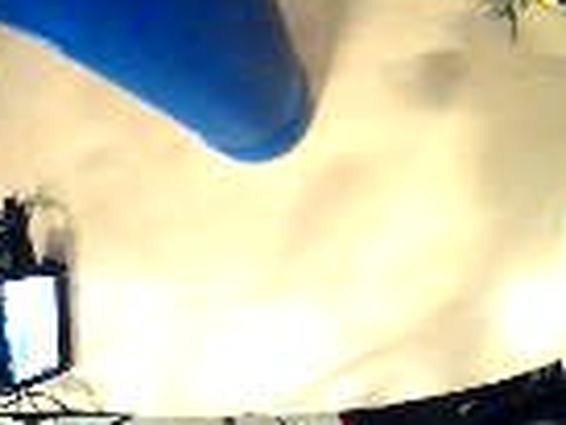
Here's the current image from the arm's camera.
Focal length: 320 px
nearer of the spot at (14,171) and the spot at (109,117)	spot at (109,117)
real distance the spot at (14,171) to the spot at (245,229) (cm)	43.5
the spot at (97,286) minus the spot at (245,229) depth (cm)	6.0
